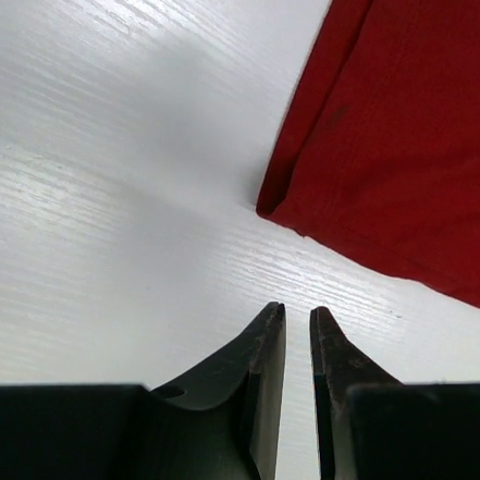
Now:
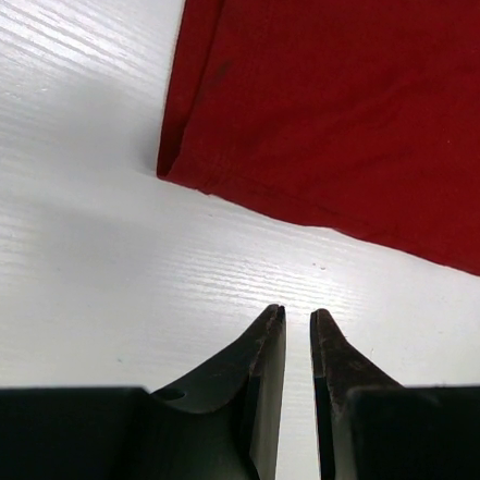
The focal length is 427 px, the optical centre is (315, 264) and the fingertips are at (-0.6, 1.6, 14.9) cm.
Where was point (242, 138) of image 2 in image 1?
[347, 185]
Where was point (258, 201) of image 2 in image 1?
[352, 249]
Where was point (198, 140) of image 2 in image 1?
[304, 184]
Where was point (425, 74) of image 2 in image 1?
out of view
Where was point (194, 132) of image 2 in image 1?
[301, 175]
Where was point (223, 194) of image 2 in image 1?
[320, 239]
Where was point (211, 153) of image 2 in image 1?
[315, 199]
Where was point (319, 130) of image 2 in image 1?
[424, 183]
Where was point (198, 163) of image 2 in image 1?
[301, 209]
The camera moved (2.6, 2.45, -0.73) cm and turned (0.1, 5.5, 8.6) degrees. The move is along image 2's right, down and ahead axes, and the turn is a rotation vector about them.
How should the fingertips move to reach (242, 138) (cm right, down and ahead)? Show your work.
Match in image 1: (347, 185)
Lens distortion: small
Corrected for the turn = (347, 185) rotated by (-0.1, -5.5, -8.6) degrees = (294, 185)
Shift in x = 294 − 242 = 52 px
Pixels from centre = 294 − 315 = -21 px
Depth = (focal length × move right − pixels from centre × move ahead) ÷ shift = (427 × 2.6 − (-21) × (-0.73)) ÷ 52 = (1110.2 − 15.33) ÷ 52 = 1094.87 ÷ 52 = 21.1 cm
Right of the camera = (x − centre x) × depth ÷ focal length = (242 − 315) × 21.1 ÷ 427 = -3.6 cm
Down from the camera = (y − centre y) × depth ÷ focal length = (138 − 264) × 21.1 ÷ 427 = -6.2 cm
Offset = (right, down, depth) − fingertips = (-3.6, -6.2, 21.1) − (-0.6, 1.6, 14.9) = (-3.0, -7.8, 6.2) cm
Would the fingertips close on that exact spot? no
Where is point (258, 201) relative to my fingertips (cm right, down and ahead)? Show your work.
Match in image 1: (352, 249)
Lens distortion: small
Corrected for the turn = (352, 249) rotated by (-0.1, -5.5, -8.6) degrees = (308, 248)
Shift in x = 308 − 258 = 50 px
Pixels from centre = 308 − 315 = -7 px
Depth = (focal length × move right − pixels from centre × move ahead) ÷ shift = (427 × 2.6 − (-7) × (-0.73)) ÷ 50 = (1110.2 − 5.11) ÷ 50 = 1105.09 ÷ 50 = 22.1 cm
Right of the camera = (x − centre x) × depth ÷ focal length = (258 − 315) × 22.1 ÷ 427 = -3.0 cm
Down from the camera = (y − centre y) × depth ÷ focal length = (201 − 264) × 22.1 ÷ 427 = -3.3 cm
Offset = (right, down, depth) − fingertips = (-3.0, -3.3, 22.1) − (-0.6, 1.6, 14.9) = (-2.4, -4.9, 7.2) cm
Would the fingertips close on that exact spot? no
